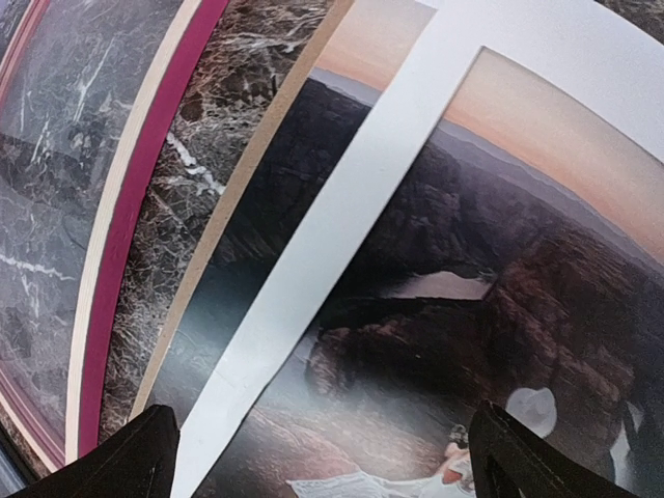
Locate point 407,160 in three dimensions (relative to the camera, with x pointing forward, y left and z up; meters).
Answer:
(0.131, -0.033, 0.034)

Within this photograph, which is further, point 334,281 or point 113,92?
point 113,92

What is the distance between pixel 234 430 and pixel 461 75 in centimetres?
18.6

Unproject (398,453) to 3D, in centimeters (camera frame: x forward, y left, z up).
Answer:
(12.8, -3.1, -8.4)

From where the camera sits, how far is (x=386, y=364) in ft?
0.431

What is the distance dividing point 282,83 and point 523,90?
0.341 feet

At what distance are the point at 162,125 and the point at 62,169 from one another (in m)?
0.111

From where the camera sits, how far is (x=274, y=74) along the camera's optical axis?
157 mm

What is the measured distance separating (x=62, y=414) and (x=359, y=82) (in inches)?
11.86

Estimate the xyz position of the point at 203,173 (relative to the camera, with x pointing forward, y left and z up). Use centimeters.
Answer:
(16.6, 5.9, 3.7)

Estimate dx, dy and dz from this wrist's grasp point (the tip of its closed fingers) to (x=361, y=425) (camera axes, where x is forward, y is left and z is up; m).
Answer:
(0.039, -0.016, -0.020)

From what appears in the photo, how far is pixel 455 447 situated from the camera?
121 millimetres

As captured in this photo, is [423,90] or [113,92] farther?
[113,92]

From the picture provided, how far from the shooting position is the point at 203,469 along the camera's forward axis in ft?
0.510

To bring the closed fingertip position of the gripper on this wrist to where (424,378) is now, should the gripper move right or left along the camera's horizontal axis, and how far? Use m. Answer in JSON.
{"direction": "right", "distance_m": 0.039}

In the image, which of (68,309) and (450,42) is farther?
(68,309)

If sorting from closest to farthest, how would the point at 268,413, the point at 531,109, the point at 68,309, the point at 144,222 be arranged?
the point at 531,109
the point at 268,413
the point at 144,222
the point at 68,309

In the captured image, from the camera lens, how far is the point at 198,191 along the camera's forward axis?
0.167m

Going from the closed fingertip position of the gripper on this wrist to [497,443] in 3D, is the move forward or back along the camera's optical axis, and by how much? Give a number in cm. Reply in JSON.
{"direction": "back", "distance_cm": 1.7}

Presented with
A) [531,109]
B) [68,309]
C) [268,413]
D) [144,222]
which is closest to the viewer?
[531,109]

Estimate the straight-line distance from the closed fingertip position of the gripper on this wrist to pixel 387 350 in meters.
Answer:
0.047

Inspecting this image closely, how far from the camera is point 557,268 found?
4.46 inches

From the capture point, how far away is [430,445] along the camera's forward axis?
12.4cm

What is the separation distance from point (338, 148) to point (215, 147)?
6.5 centimetres

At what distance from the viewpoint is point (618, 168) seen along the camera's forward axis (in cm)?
10.6

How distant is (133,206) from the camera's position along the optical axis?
175 mm

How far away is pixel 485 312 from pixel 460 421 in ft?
0.146
